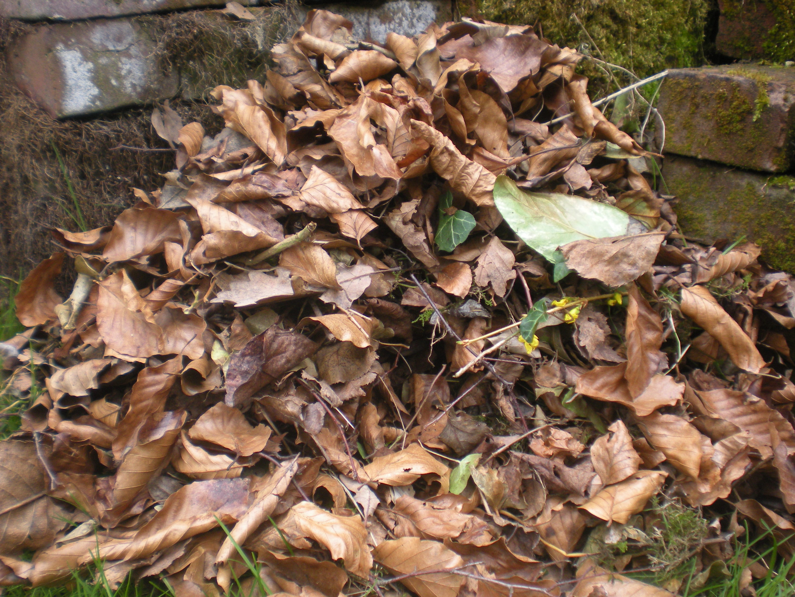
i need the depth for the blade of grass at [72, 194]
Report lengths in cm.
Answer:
60.2 cm.
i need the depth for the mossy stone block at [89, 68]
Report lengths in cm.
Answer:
58.4 cm.
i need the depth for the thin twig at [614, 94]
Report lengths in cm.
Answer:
59.6 cm.
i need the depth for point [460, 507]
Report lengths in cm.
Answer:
45.4 cm.
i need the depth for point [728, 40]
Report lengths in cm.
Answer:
66.9 cm.
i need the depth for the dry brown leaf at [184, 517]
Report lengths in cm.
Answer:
43.1 cm.
